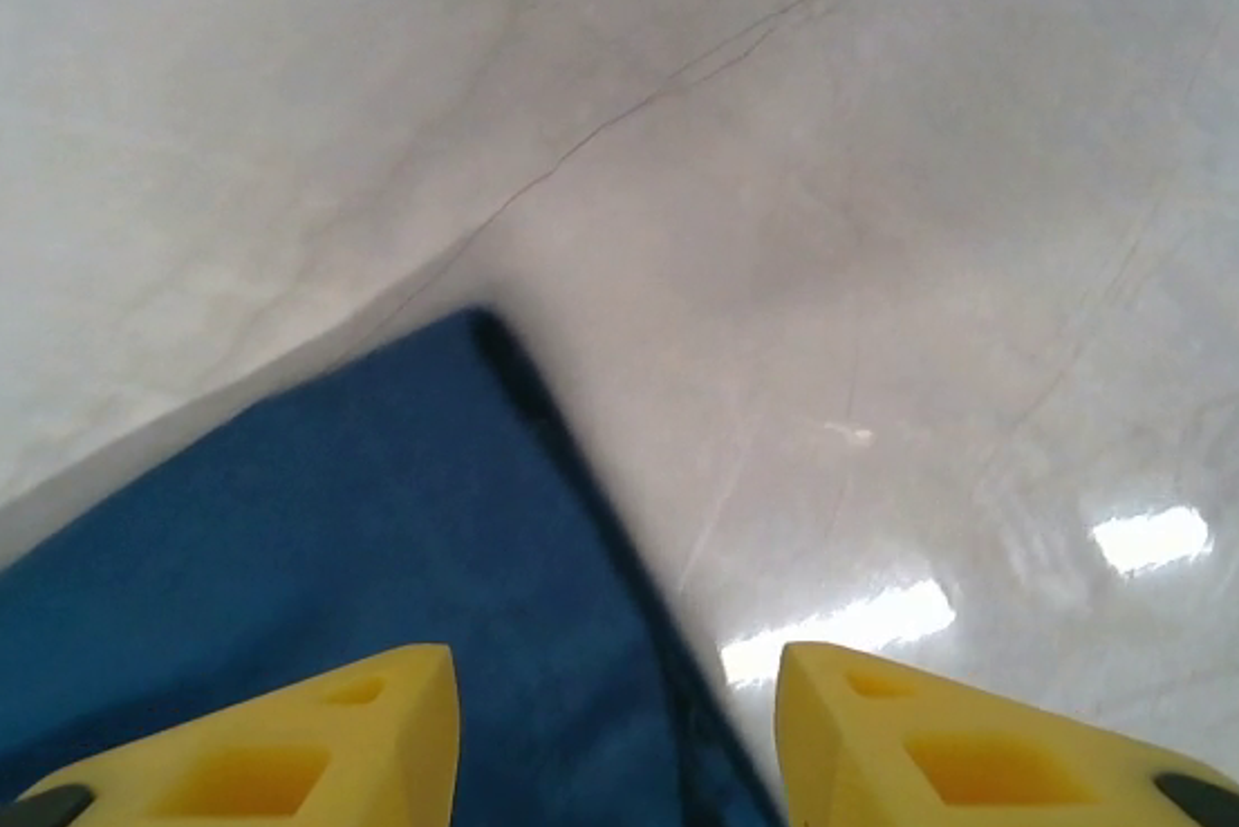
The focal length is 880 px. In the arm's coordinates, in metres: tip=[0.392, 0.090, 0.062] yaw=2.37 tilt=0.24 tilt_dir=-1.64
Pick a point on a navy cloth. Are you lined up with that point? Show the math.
Navy cloth: at (397, 500)
Where the gripper would land: (661, 491)
Gap right in the image ~ -0.044 m
Gap up in the image ~ -0.004 m
Image right, in the arm's axes = (cos(yaw), sin(yaw)) = (cos(2.37), sin(2.37)) = (-0.717, 0.697)
Image up, in the arm's axes = (-sin(yaw), cos(yaw)) = (-0.697, -0.717)
Move = gap right * image right + gap up * image up = -0.044 * (-0.717, 0.697) + (-0.004) * (-0.697, -0.717) = (0.034, -0.028) m
New position = tip + move = (0.392, 0.090) + (0.034, -0.028) = (0.426, 0.062) m
Length of the move = sqrt(0.034**2 + (-0.028)**2) = 0.044 m
Lined up (within 0.02 m)? 0.044 >= 0.02, so no
